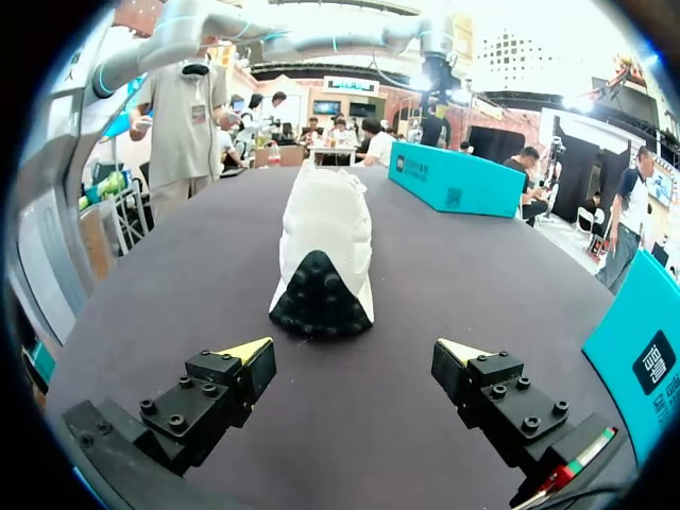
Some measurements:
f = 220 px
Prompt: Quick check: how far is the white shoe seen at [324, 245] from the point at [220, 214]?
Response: 376mm

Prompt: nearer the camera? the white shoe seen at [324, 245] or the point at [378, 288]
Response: the white shoe seen at [324, 245]

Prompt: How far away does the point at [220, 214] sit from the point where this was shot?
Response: 396mm

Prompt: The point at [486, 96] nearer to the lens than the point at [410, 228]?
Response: no

